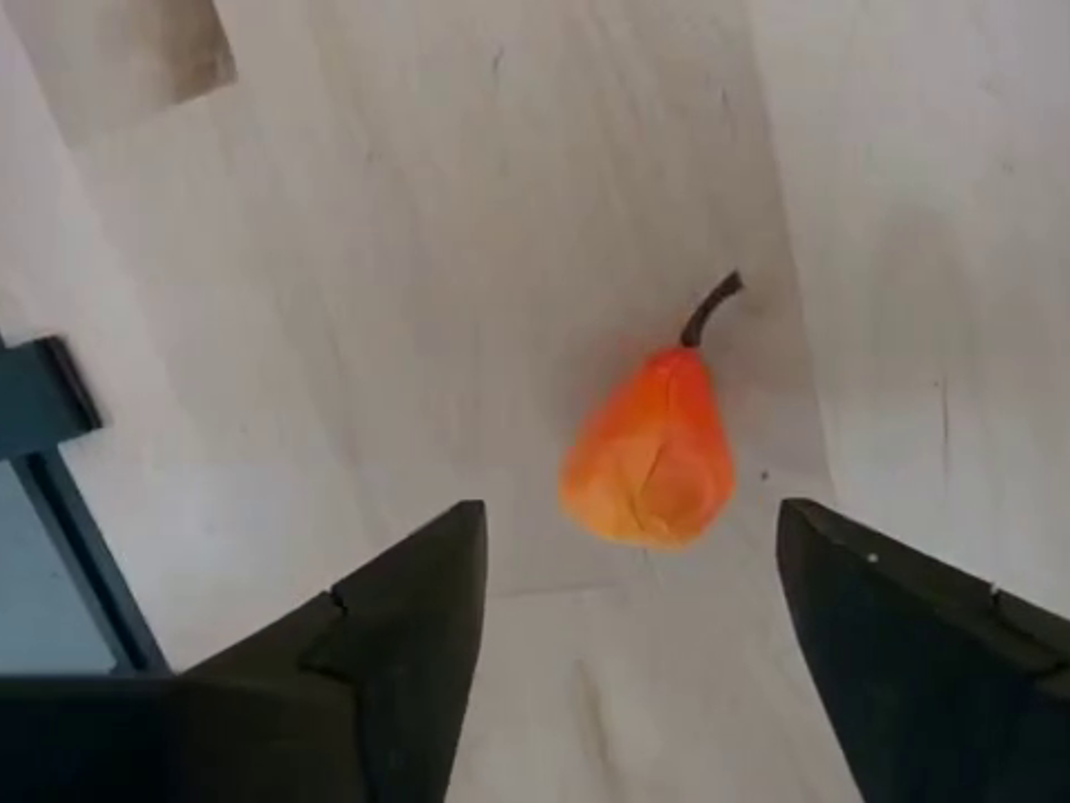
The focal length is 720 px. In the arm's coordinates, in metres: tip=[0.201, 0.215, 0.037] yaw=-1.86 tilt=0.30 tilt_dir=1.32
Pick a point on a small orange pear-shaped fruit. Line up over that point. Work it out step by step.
Small orange pear-shaped fruit: pixel (652, 458)
Going straight down, the gripper lands at: (648, 488)
Gap right in the picture ≈ 0.000 m
Gap up in the picture ≈ 0.004 m
Picture right, in the arm's axes = (cos(yaw), sin(yaw)) = (cos(-1.86), sin(-1.86)) = (-0.285, -0.958)
Picture up, in the arm's axes = (-sin(yaw), cos(yaw)) = (0.958, -0.285)
Move = gap right × picture right + gap up × picture up = 0.000 × (-0.285, -0.958) + 0.004 × (0.958, -0.285) = (0.004, -0.001) m
Goal = tip + move = (0.201, 0.215) + (0.004, -0.001) = (0.205, 0.214) m
Length of the move = √(0.004² + (-0.001)²) = 0.004 m
Lined up before moving (within 0.02 m)? 0.004 < 0.02, so yes
